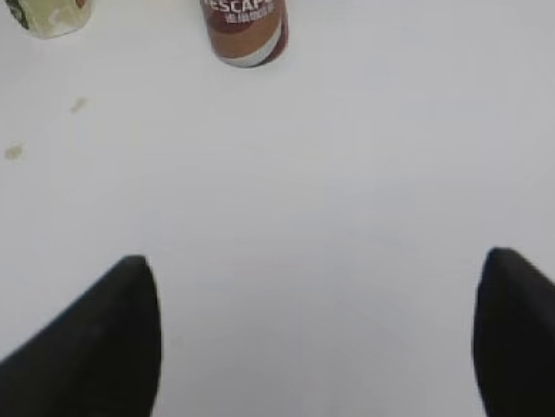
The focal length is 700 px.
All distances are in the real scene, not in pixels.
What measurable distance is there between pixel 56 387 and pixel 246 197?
34.2cm

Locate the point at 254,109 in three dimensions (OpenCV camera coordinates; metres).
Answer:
(-0.015, -0.066, 0.461)

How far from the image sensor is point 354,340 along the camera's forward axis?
366 mm

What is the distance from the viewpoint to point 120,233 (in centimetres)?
42.1

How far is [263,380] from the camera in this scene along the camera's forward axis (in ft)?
1.19

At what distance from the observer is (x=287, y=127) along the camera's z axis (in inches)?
17.67

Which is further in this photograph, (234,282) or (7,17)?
(7,17)

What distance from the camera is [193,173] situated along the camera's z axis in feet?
1.44

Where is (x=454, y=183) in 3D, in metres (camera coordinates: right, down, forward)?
(0.105, -0.015, 0.410)

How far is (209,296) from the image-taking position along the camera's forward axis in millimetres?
391

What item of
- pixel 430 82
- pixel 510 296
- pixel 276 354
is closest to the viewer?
pixel 510 296

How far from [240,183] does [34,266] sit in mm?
125

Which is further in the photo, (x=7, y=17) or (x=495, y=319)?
(x=7, y=17)

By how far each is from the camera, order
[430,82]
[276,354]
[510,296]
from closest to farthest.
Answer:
[510,296] < [276,354] < [430,82]

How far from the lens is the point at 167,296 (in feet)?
1.29

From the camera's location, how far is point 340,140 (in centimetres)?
43.8

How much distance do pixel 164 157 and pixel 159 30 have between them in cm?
11.9

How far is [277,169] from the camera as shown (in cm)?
43.2

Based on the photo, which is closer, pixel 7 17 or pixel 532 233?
pixel 532 233

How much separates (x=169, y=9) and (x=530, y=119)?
10.85 inches

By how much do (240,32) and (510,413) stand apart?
0.36m

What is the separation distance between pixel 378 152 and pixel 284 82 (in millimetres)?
88

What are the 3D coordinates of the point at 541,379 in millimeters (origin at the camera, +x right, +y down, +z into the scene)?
(34, 22, 91)
